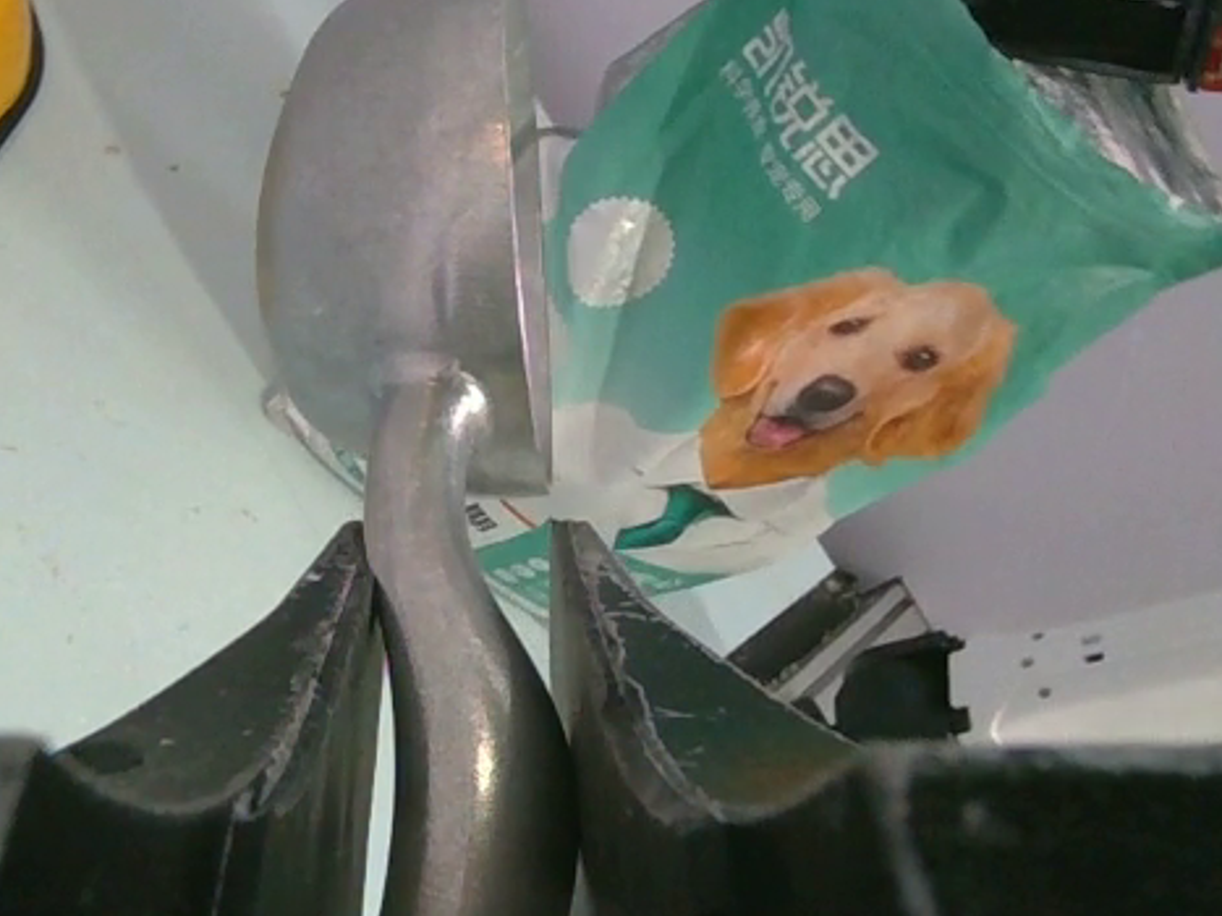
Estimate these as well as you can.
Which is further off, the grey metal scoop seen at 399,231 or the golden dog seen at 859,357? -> the golden dog
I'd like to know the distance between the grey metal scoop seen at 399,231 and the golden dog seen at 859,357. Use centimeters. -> 29.6 centimeters
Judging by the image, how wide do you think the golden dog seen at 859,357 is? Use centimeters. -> 10.3 centimeters
